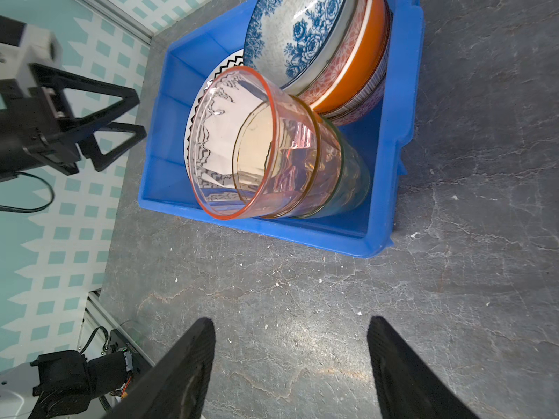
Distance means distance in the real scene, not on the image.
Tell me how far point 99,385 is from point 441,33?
686 millimetres

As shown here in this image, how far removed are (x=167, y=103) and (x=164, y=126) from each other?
0.035 meters

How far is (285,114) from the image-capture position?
0.390 ft

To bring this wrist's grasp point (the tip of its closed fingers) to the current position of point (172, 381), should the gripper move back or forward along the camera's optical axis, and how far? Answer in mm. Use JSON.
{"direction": "back", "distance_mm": 29}

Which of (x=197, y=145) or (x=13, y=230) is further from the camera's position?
(x=13, y=230)

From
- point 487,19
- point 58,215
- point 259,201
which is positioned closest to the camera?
point 259,201

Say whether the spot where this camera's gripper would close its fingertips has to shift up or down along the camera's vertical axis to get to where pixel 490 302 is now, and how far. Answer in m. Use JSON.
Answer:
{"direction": "down", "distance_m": 0.024}

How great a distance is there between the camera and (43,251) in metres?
0.628

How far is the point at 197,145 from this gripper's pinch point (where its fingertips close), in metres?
0.130

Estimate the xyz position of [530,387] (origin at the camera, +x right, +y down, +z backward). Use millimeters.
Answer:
(185, 122, -168)

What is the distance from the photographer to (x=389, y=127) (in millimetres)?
154

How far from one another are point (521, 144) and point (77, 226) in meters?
0.903

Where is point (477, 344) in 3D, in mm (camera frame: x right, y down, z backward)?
(163, 104, -188)

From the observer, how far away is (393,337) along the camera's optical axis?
3.08 inches

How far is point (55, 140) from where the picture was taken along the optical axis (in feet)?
0.735

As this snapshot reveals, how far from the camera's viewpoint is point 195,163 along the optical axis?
16.8 centimetres

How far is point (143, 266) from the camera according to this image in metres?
0.541

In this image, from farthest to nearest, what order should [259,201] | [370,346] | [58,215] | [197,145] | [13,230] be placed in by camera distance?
[58,215], [13,230], [197,145], [259,201], [370,346]

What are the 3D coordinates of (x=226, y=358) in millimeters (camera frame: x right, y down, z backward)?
(-76, 202, -355)

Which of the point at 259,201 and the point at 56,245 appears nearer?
the point at 259,201

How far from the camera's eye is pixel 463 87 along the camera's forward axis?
0.210 meters

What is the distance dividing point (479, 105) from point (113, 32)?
0.892 m

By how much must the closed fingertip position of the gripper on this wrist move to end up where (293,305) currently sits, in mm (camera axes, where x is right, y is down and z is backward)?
(14, 65, -201)

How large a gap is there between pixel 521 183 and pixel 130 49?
3.069 ft

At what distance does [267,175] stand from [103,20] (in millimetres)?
863

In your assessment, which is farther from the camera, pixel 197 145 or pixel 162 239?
pixel 162 239

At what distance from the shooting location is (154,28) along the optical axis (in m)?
0.697
